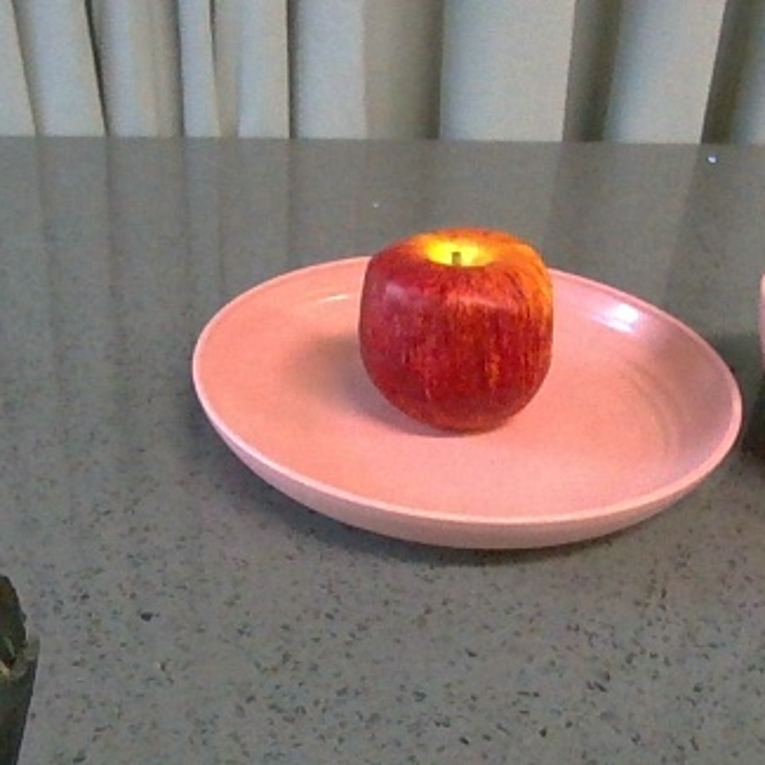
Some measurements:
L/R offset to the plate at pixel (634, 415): right 0.110 meters
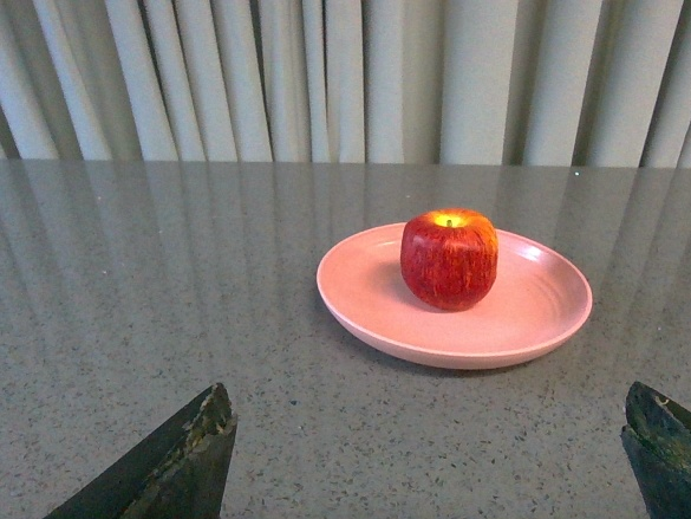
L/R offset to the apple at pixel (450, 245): right 0.039 meters
